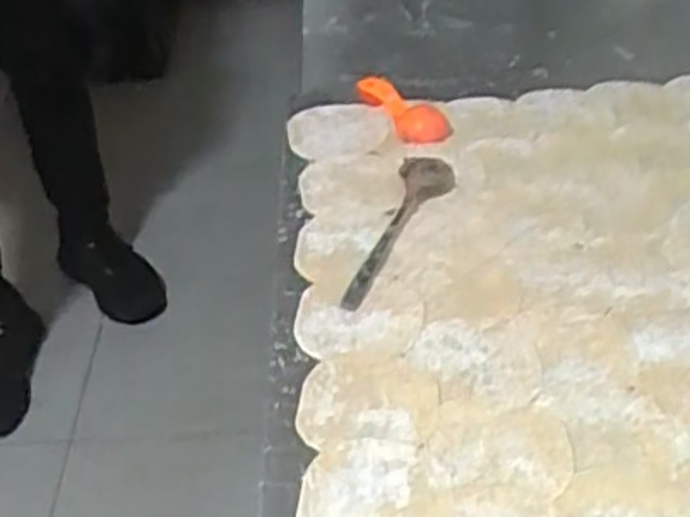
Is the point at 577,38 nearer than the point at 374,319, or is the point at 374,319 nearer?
the point at 374,319

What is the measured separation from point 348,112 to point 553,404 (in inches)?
12.93

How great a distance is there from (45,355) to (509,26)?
1188mm

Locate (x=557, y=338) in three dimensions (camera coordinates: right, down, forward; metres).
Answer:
(0.135, 0.051, 0.605)

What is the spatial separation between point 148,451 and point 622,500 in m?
1.197

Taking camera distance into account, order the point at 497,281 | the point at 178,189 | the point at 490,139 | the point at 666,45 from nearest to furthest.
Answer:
the point at 497,281
the point at 490,139
the point at 666,45
the point at 178,189

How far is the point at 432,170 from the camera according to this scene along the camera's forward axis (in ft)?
2.332

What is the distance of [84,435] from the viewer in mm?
1640

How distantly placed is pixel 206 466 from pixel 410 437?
1061 mm

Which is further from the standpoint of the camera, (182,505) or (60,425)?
(60,425)

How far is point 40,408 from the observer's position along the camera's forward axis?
5.431 ft

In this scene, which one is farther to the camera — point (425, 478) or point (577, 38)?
point (577, 38)

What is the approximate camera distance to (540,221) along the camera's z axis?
69.3 cm

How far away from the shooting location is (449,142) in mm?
749

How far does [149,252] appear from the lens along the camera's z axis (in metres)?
2.191

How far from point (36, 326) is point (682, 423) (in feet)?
4.913

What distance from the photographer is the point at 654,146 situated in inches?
29.08

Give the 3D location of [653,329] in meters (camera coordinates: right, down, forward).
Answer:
(0.196, 0.045, 0.602)

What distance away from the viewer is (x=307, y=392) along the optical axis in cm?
58.6

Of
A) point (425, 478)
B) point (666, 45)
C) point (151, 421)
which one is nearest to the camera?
point (425, 478)

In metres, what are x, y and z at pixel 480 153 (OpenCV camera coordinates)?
(0.106, -0.082, 0.745)

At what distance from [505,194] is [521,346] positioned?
0.504 feet

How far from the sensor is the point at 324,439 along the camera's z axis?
563 millimetres
